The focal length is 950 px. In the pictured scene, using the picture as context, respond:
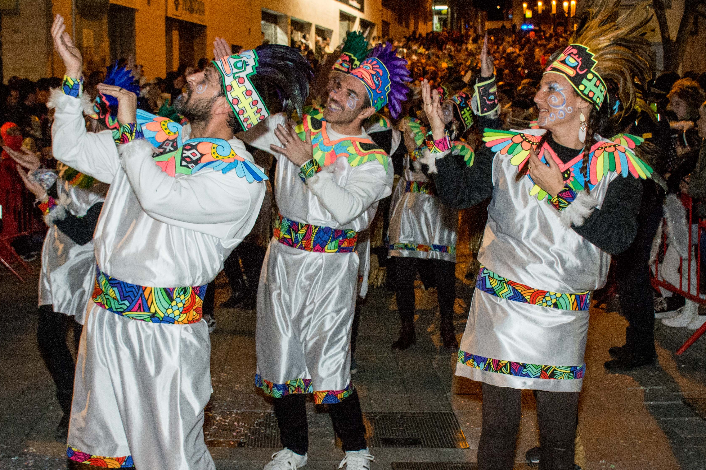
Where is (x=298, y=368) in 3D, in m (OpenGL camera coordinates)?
(-0.27, -0.65, -4.57)

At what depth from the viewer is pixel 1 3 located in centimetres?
1412

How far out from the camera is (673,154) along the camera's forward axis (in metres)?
8.20

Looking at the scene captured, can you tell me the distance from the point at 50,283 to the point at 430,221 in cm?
331

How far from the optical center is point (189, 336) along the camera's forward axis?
3.42 m

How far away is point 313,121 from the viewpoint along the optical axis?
4731 millimetres

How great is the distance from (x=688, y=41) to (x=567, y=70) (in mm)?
27580

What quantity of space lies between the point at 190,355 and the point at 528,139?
5.05 feet

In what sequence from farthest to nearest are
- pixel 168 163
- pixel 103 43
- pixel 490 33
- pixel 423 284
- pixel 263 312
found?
1. pixel 490 33
2. pixel 103 43
3. pixel 423 284
4. pixel 263 312
5. pixel 168 163

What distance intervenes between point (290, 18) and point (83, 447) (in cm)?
2773

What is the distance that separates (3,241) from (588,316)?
282 inches

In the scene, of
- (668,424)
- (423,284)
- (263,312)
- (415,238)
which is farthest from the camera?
(423,284)

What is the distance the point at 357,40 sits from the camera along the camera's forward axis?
16.8 feet

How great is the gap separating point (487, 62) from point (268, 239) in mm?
2637

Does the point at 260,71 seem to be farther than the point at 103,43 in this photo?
No

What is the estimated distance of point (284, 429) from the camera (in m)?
4.75

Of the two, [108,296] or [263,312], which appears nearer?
[108,296]

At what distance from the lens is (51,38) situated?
48.9 ft

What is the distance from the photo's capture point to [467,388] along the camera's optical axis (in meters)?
6.22

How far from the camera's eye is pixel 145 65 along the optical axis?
60.5 feet

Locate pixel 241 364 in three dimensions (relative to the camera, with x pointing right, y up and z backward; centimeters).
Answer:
(-80, -94, -677)

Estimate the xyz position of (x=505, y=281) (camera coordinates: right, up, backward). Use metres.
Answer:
(0.59, -0.18, -3.71)

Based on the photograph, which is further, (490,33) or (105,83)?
(490,33)
